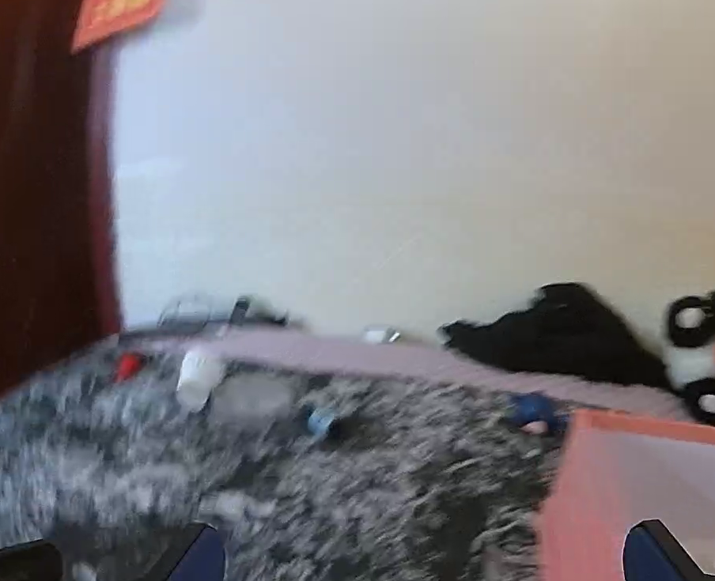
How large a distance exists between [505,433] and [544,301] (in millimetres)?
336

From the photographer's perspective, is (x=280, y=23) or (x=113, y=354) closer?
(x=113, y=354)

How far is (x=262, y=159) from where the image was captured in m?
0.93

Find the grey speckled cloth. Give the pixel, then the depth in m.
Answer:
(355, 564), 0.342 m

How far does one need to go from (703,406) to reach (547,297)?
328 mm

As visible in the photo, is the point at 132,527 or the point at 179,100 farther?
the point at 179,100

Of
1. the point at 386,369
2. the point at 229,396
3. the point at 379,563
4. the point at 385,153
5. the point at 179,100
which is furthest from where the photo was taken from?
the point at 179,100

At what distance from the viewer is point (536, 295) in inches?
32.39

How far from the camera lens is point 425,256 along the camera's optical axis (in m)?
0.87

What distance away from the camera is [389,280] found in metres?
0.90

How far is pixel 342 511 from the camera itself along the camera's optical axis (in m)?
0.41

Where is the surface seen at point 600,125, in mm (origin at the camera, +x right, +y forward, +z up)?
(401, 732, 304)

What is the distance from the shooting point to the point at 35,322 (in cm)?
124.9

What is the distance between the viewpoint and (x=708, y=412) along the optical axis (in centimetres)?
56.1

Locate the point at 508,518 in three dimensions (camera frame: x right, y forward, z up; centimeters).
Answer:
(13.7, 39.5, -20.8)

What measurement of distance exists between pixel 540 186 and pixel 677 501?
58.5cm

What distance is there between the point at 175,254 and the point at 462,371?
682 mm

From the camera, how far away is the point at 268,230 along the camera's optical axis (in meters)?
0.95
